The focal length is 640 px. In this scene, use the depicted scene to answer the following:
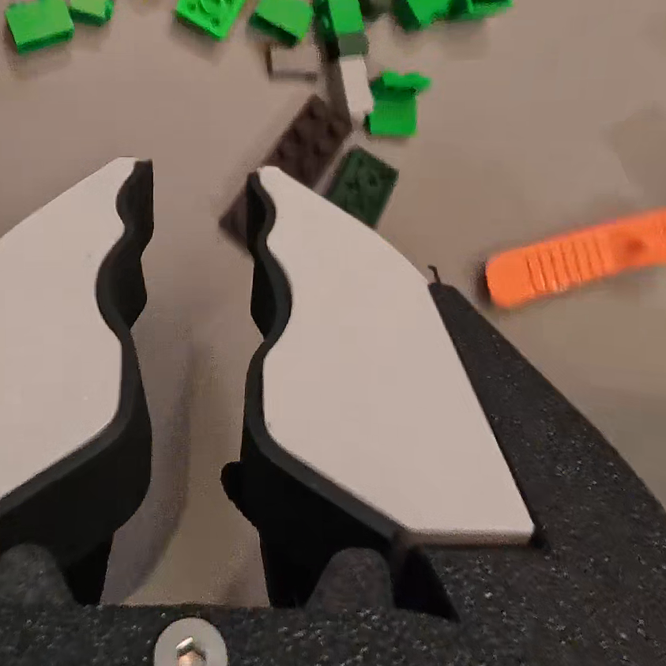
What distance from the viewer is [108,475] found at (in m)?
0.070

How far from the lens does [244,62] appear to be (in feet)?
0.578

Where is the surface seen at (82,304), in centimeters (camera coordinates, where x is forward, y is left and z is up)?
(8.4, 3.5, 0.4)

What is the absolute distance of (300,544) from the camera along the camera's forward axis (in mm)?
78

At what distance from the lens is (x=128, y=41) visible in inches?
6.32

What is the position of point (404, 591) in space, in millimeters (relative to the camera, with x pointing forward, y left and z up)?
(73, -6, -25)

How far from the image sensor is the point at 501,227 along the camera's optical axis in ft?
0.721

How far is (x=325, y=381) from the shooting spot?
0.082 m

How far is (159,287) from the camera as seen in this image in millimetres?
173

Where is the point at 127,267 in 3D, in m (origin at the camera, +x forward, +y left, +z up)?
(0.096, 0.033, 0.010)

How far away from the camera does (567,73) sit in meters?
0.225

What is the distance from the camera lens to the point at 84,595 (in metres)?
0.173
